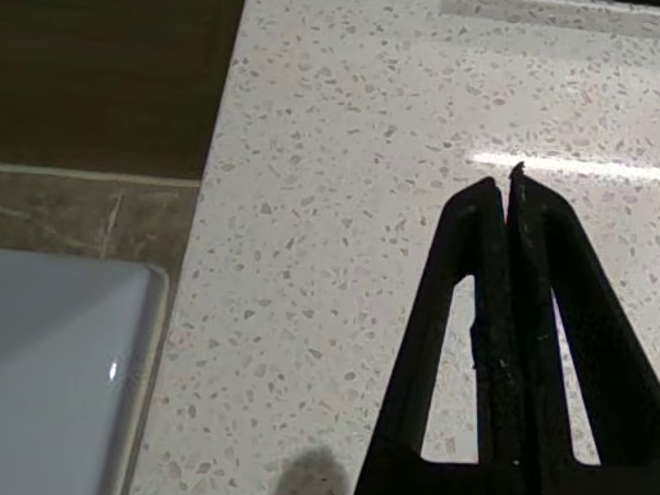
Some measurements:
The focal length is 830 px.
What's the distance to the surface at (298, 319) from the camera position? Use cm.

31.1 centimeters

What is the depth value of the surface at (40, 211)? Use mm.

623 millimeters

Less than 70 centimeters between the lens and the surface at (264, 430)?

yep

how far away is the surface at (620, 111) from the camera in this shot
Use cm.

34.8 centimeters

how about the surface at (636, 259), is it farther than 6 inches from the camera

yep

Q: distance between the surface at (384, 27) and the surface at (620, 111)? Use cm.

11.0 centimeters

